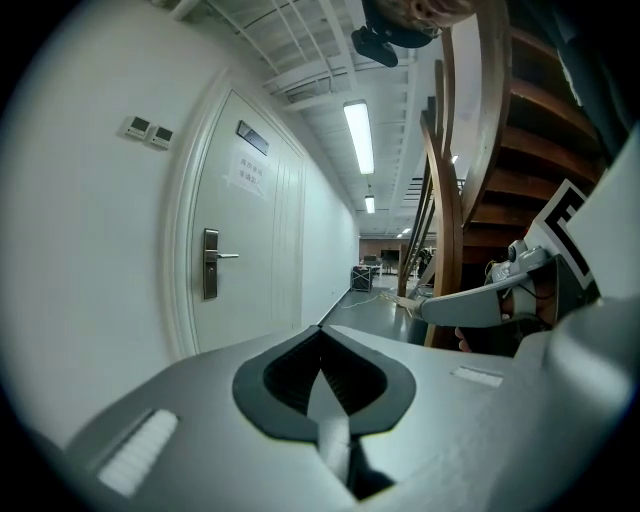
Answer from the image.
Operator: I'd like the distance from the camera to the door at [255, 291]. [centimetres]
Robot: Roughly 90.3cm.
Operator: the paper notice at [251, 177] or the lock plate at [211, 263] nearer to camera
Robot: The lock plate.
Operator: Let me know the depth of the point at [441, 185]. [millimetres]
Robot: Roughly 862mm.
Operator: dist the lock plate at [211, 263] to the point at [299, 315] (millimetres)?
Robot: Roughly 1021mm.
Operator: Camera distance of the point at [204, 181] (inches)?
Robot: Roughly 21.8in.
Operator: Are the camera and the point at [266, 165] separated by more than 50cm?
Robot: Yes.
